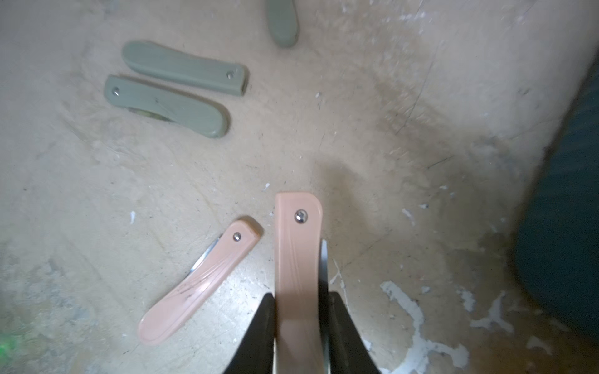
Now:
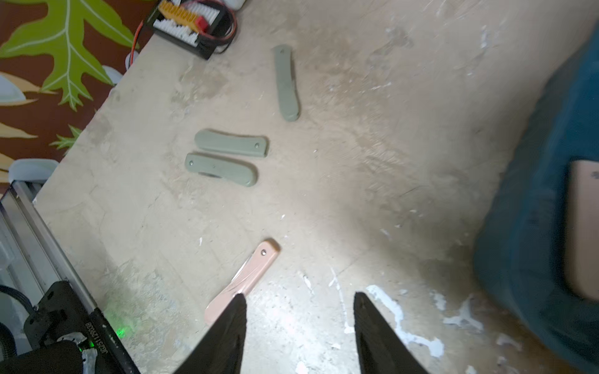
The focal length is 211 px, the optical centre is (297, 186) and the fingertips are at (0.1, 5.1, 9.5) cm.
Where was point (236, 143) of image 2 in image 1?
[195, 68]
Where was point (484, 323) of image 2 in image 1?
[515, 325]
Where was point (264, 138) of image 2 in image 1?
[241, 67]
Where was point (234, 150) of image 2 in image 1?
[193, 78]
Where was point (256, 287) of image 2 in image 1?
[223, 285]
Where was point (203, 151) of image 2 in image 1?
[137, 75]
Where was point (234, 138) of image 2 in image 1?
[193, 60]
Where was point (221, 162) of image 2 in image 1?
[170, 95]
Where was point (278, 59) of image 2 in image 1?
out of view
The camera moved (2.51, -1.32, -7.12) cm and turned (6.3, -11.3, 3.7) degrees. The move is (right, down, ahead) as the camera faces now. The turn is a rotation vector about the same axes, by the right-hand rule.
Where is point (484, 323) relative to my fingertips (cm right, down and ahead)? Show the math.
In image 1: (515, 325)
Lens distortion: small
With the camera's turn undone = (515, 325) rotated by (-6.3, 11.3, -3.7) degrees = (672, 390)
Disparity in x = 672 - 484 = 188 px
Pixels from centre = 672 - 297 = 375 px
Depth = (focal length · move right - pixels from centre · move ahead) / disparity = (211 · 2.51 - 375 · (-7.12)) / 188 = (529.61 - (-2670)) / 188 = 3199.61 / 188 = 17.0 cm
Right of the camera ≈ 15.1 cm
Down from the camera ≈ 10.4 cm
Offset = (right, down, depth) - fingertips = (15.1, 10.4, 17.0) - (0.1, 5.1, 9.5) = (15.0, 5.3, 7.5) cm
Would closing now pinch that exact spot? no
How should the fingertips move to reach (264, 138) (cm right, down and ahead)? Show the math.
In image 1: (241, 67)
Lens distortion: small
With the camera's turn undone = (241, 67) rotated by (-6.3, 11.3, -3.7) degrees = (279, 101)
Disparity in y = 101 - 138 = -37 px
Pixels from centre = 101 - 186 = -85 px
Depth = (focal length · move down - pixels from centre · move ahead) / disparity = (211 · (-1.32) - (-85) · (-7.12)) / (-37) = (-278.52 - 605.2) / (-37) = -883.72 / (-37) = 23.9 cm
Right of the camera ≈ -3.8 cm
Down from the camera ≈ -5.1 cm
Offset = (right, down, depth) - fingertips = (-3.8, -5.1, 23.9) - (0.1, 5.1, 9.5) = (-3.9, -10.2, 14.4) cm
Would closing now pinch that exact spot? no
